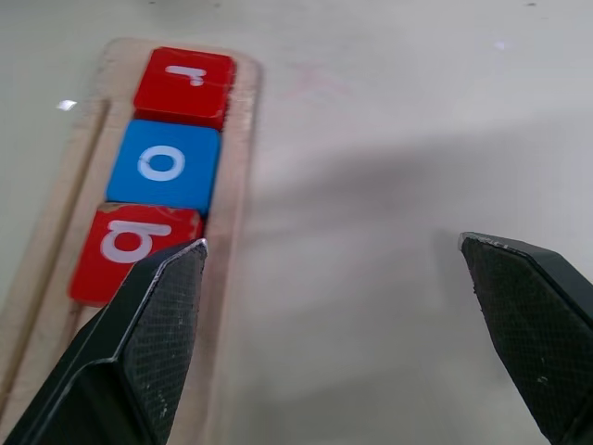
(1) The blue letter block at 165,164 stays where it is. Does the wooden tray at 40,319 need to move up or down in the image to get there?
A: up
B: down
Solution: A: up
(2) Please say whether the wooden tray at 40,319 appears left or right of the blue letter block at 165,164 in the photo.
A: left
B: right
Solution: A: left
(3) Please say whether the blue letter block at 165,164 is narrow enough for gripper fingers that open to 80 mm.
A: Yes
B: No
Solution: A: Yes
